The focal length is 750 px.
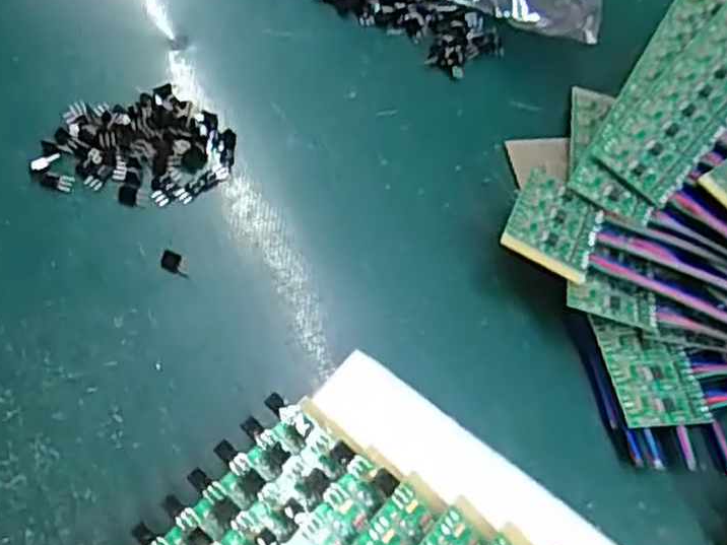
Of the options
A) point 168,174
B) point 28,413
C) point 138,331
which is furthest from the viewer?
point 168,174

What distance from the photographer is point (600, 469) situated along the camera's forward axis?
0.28 metres

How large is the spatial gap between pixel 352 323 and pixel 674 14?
196mm

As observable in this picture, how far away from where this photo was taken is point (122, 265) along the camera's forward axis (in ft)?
0.91

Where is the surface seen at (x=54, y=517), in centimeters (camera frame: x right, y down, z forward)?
(-9.9, 7.9, 22.3)

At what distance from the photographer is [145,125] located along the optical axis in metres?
0.31

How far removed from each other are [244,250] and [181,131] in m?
0.06

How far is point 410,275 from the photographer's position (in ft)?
1.00

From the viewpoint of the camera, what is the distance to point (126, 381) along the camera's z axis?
0.26 metres

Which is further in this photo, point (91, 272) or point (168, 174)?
point (168, 174)

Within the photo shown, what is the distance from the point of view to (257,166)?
0.32 m

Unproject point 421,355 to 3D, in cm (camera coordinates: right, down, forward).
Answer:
(2.0, 3.2, 29.1)

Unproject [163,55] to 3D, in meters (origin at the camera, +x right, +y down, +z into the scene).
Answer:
(-0.089, -0.096, 0.332)

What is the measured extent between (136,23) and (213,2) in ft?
0.13

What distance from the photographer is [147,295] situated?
0.896ft

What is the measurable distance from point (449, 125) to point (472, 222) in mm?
51

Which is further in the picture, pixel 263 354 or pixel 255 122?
pixel 255 122

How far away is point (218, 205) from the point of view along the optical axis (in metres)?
0.30

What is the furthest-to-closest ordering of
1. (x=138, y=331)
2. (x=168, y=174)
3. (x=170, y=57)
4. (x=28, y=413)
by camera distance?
(x=170, y=57) > (x=168, y=174) > (x=138, y=331) > (x=28, y=413)

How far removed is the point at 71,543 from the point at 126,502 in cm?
2.2

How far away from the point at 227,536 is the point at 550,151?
0.724 ft

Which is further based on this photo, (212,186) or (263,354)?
(212,186)

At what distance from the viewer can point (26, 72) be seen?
313 mm
